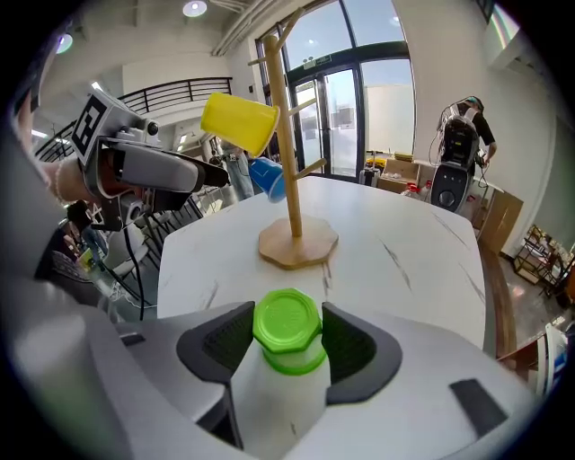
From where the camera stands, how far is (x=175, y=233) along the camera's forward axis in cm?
38.5

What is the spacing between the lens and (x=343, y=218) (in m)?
0.317

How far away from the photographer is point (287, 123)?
6.04 inches

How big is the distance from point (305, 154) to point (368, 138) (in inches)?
62.92

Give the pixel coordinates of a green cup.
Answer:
(288, 328)

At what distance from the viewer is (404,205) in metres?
0.332

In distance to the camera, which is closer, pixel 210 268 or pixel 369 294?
pixel 369 294

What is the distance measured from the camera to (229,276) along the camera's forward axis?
0.711 feet

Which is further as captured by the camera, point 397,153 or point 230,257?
point 397,153

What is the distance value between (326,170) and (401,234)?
3250 mm

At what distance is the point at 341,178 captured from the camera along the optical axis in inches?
113.78

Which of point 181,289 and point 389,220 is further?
point 389,220

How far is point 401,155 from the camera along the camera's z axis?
57.07 inches

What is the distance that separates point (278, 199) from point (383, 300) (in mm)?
230

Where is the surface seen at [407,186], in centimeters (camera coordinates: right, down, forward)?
(137.7, -53.9, 124.0)

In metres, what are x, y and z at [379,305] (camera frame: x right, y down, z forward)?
(0.116, 0.093, 0.143)

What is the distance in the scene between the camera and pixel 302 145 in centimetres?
306.8

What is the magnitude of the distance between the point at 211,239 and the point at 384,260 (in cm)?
38.1
